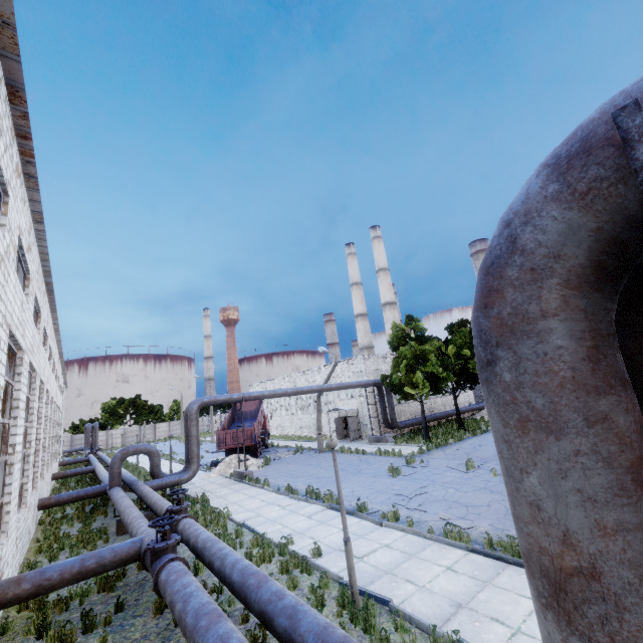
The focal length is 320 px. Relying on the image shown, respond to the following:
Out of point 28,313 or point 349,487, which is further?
point 349,487

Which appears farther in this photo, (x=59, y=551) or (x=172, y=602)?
(x=59, y=551)

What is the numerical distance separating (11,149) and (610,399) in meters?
10.6

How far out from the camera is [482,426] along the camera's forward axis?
96.1 feet

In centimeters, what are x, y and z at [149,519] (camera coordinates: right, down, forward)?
(-738, 850, 1377)

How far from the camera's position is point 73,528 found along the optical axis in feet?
48.7

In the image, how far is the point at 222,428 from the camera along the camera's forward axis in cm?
2786

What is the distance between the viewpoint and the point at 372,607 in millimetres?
6344

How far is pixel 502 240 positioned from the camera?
1494 millimetres

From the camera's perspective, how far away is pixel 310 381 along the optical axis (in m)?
38.0

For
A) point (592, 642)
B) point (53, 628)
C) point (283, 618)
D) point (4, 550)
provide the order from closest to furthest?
1. point (592, 642)
2. point (283, 618)
3. point (53, 628)
4. point (4, 550)

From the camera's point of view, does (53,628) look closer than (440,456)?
Yes

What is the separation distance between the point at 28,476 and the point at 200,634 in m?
12.3

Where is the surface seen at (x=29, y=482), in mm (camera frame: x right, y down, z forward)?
(-11504, 6356, 12672)

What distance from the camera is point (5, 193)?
693cm

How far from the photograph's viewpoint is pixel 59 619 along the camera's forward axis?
7.76m

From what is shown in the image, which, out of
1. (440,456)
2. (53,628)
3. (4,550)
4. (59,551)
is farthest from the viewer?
(440,456)

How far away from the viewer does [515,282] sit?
1.42 metres

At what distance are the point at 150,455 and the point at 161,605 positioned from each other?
12.1 meters

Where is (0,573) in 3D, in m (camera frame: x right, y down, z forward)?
(-7.96, 6.24, 7.97)

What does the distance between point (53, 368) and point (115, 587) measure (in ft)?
70.6

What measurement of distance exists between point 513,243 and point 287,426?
42926 millimetres

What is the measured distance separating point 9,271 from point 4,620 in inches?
342
